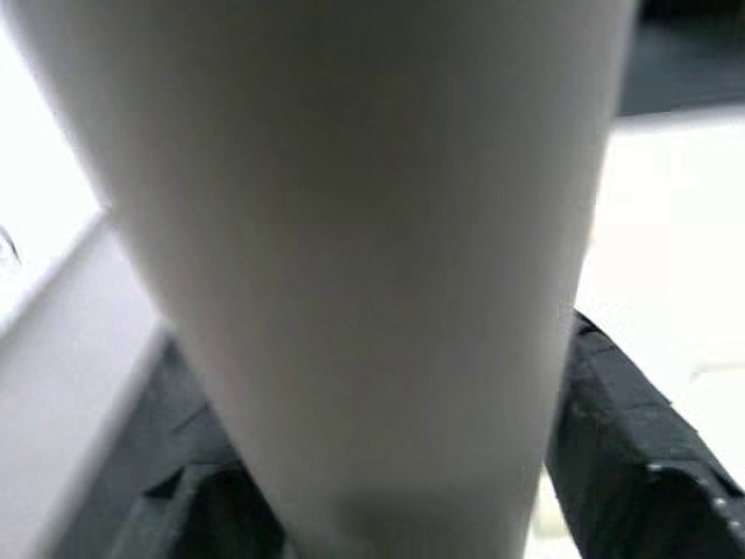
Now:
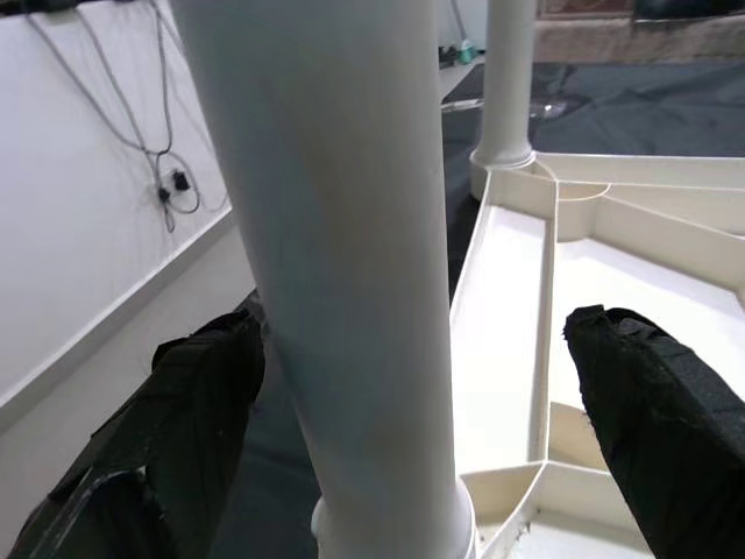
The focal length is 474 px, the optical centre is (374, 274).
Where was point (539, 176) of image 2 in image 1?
hidden
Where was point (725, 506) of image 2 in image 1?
on the gripper
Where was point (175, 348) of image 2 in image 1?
on the gripper
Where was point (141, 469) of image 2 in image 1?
on the gripper
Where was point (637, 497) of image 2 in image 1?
on the gripper
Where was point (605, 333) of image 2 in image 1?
on the gripper
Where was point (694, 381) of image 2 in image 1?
on the gripper
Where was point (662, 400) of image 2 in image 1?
on the gripper
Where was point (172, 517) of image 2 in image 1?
on the gripper
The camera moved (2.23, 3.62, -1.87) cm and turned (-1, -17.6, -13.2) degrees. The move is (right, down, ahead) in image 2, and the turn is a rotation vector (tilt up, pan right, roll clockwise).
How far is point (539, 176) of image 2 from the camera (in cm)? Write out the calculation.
Match in image 1: hidden, so can't triangulate
Depth ≈ 36.2 cm
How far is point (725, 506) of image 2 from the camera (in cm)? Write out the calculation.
Match in image 1: it moves with the camera, so can't triangulate
Depth ≈ 6.0 cm
